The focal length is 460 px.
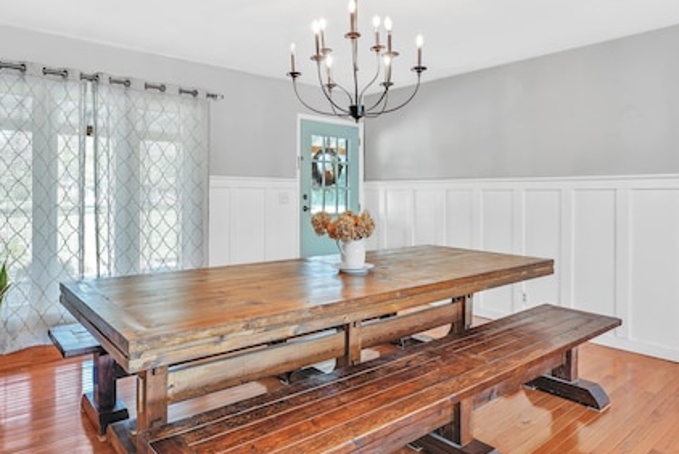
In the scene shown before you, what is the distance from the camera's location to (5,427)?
2308mm

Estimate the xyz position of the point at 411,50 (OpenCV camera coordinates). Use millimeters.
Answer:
(600, -1498, 3838)

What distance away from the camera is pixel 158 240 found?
12.7ft

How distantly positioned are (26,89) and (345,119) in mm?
3251

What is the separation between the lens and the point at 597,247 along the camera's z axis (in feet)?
12.4

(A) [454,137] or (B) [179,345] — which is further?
(A) [454,137]

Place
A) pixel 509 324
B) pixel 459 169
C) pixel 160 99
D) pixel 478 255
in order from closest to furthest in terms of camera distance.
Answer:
pixel 509 324, pixel 478 255, pixel 160 99, pixel 459 169

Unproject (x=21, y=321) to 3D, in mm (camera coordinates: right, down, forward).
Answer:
(-2313, 678, 3304)

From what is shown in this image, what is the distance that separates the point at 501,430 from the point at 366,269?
3.38ft

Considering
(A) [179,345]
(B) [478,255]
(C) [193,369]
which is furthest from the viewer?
(B) [478,255]

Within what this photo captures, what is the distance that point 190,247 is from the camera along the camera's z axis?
406 cm

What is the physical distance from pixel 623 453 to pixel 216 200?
345cm

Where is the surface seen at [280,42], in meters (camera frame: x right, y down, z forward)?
(-0.48, -1.49, 3.60)

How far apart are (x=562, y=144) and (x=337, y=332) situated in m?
2.74

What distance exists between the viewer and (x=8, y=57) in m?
3.16

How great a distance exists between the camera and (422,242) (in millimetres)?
5009

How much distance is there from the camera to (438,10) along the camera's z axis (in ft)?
9.80

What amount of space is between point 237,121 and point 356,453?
11.4 ft

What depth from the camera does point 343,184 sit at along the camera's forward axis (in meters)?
5.48

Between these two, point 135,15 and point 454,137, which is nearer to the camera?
point 135,15

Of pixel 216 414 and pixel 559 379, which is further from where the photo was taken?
pixel 559 379

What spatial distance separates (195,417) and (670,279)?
3.41 meters

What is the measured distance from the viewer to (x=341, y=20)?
313 centimetres
